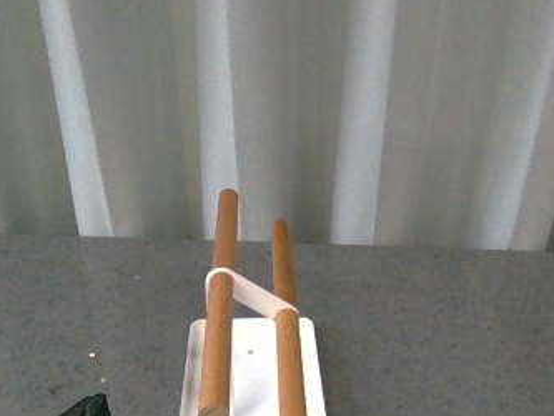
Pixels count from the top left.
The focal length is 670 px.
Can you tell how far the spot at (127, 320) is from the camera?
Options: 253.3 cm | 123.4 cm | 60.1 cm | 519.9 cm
60.1 cm

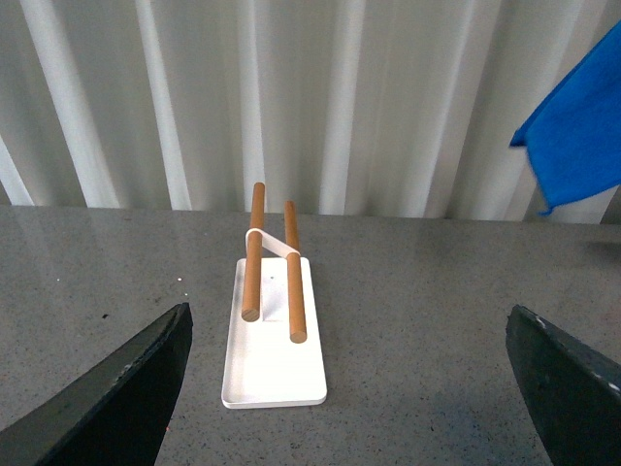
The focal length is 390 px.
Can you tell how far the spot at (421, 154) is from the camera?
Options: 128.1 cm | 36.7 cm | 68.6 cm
68.6 cm

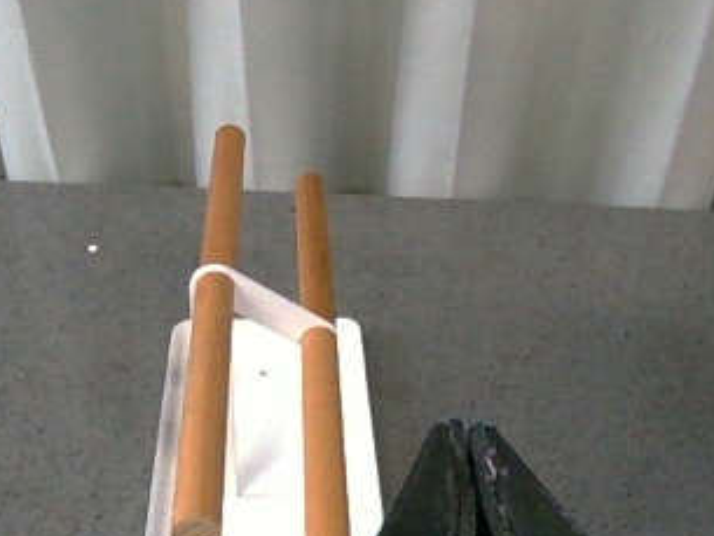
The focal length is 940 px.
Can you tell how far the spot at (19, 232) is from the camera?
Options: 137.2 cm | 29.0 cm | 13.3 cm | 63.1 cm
63.1 cm

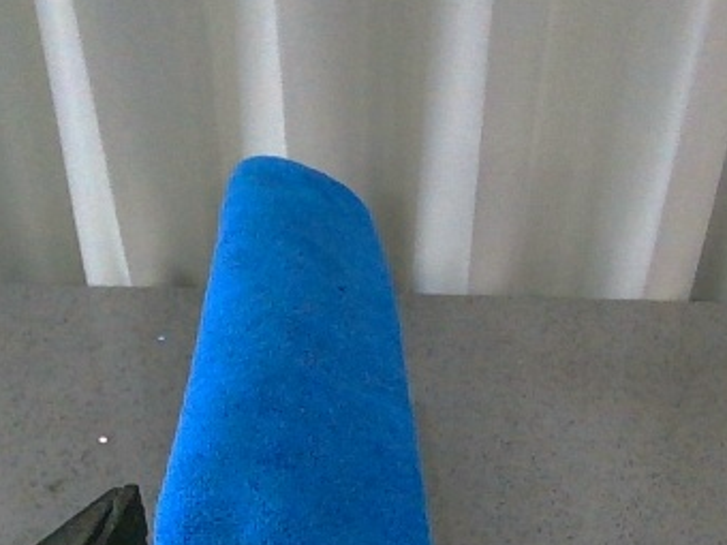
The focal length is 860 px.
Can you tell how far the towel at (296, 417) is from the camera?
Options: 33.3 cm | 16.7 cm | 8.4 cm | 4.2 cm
33.3 cm

